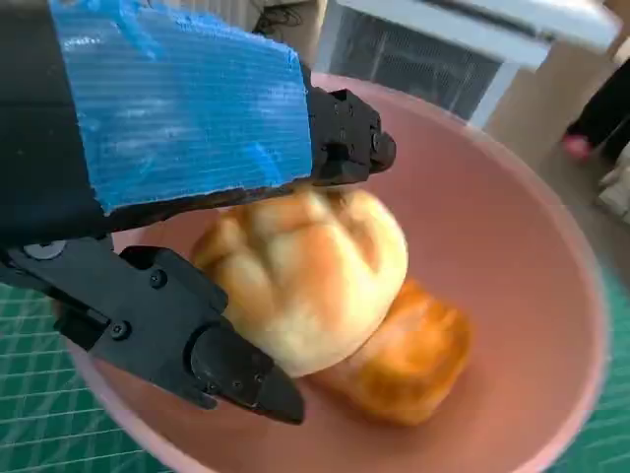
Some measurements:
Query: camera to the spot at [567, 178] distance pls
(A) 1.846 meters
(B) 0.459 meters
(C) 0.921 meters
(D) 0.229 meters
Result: A
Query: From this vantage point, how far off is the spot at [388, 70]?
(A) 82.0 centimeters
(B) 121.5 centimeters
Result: B
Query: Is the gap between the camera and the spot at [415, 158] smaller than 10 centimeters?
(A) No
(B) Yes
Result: A
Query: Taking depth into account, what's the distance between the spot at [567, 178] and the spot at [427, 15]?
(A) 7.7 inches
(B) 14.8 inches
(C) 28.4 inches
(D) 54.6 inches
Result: D
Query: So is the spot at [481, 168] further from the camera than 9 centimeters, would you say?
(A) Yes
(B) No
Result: A
